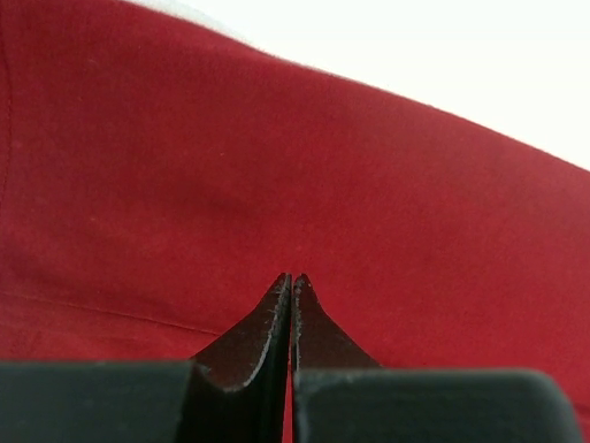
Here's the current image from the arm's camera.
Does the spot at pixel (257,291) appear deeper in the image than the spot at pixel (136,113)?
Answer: yes
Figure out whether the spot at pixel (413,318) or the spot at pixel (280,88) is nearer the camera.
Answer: the spot at pixel (280,88)
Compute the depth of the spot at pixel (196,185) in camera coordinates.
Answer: roughly 161 mm
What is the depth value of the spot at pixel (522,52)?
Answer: roughly 162 mm
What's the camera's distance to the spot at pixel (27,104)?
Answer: roughly 143 mm
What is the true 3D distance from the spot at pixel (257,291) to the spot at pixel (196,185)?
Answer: roughly 50 mm
